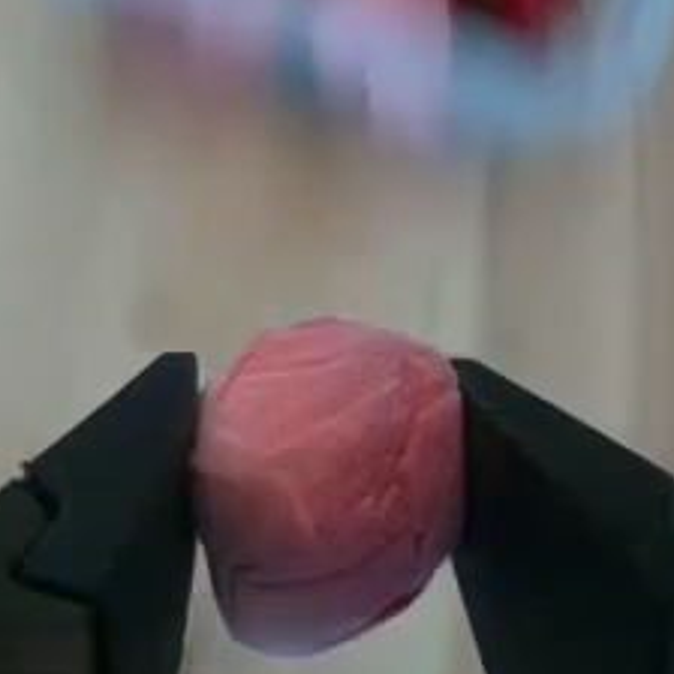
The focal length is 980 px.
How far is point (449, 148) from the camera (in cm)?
31.4
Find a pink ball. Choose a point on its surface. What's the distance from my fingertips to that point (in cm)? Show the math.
Where the fingertips would meet: at (316, 399), depth ≈ 11.0 cm
Pink ball: at (326, 461), depth ≈ 8.5 cm
Forward = object depth - fingertip depth = 8.5 - 11.0 = -2.5 cm
Right of the fingertips ≈ -0.1 cm
Down from the fingertips ≈ 0.1 cm
Total distance = sqrt(forward^2 + right^2 + down^2) = sqrt((-2.5)^2 + (-0.1)^2 + 0.1^2) = 2.5 cm
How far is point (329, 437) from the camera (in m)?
0.086
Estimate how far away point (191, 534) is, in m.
0.095
